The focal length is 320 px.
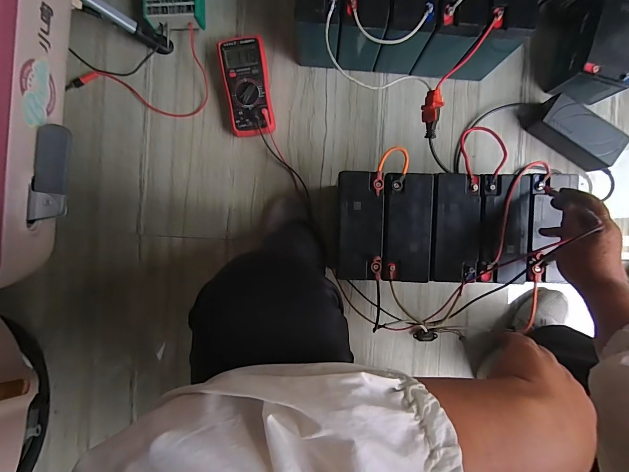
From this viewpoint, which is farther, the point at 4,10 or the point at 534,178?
the point at 534,178

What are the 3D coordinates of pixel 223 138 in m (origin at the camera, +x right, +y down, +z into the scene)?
(-0.196, -0.210, 0.690)

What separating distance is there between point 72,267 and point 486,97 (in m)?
0.96

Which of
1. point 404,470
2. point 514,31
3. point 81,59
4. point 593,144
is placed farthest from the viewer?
point 81,59

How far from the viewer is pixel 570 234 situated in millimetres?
406

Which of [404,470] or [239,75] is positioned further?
[239,75]

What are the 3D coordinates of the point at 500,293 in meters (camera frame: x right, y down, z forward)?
(0.404, 0.124, 0.692)

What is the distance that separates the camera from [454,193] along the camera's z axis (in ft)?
1.68

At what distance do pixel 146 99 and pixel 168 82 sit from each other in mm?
58

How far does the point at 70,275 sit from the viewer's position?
0.69 metres

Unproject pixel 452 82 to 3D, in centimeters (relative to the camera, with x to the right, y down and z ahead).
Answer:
(29.5, -32.6, 68.1)

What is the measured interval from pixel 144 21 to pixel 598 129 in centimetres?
94.6

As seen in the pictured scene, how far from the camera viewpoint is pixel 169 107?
0.69 metres

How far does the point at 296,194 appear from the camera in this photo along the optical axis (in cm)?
68.3

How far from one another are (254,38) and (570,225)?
630 millimetres

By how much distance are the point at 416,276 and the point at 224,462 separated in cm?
42.4

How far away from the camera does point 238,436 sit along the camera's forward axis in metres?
0.15

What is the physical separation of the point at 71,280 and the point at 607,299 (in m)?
0.92

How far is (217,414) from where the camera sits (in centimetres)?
16.2

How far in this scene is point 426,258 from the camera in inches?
20.23

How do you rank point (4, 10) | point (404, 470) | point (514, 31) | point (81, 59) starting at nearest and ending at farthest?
point (404, 470), point (4, 10), point (514, 31), point (81, 59)

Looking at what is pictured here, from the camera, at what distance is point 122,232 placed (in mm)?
692

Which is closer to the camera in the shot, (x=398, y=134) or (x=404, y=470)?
(x=404, y=470)
